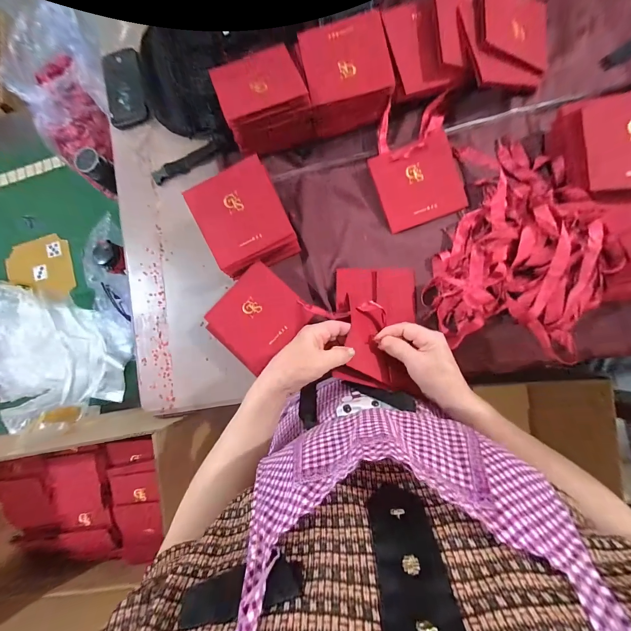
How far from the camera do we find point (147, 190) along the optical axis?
1.973 ft

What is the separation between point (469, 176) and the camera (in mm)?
534

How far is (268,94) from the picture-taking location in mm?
490

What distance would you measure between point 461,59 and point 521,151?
0.600 feet

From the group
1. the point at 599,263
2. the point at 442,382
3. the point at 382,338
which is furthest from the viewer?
the point at 599,263

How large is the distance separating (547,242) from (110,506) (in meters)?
1.06

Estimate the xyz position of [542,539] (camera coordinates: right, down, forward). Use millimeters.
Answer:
(135, 133, 176)

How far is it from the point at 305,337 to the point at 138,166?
0.53 m

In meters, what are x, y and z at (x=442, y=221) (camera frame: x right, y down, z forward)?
(0.229, -0.170, 0.536)

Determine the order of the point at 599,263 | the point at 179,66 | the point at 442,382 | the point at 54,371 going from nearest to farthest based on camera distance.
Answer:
the point at 442,382, the point at 599,263, the point at 179,66, the point at 54,371

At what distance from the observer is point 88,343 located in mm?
778

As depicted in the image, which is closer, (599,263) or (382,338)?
(382,338)

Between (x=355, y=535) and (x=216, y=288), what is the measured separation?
0.53 meters

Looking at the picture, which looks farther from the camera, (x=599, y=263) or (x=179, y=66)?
(x=179, y=66)

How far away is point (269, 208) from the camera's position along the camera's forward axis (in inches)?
20.28

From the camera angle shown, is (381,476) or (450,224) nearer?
(381,476)

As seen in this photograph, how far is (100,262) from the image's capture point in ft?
2.20

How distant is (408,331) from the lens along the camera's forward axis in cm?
38.0

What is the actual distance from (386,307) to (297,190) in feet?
0.88

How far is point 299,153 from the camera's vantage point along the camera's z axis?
56.6cm

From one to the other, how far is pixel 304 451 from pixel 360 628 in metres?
0.11

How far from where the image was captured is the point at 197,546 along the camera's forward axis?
227 millimetres

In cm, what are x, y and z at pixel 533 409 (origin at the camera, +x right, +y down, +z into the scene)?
(87.0, 37.6, 118.3)
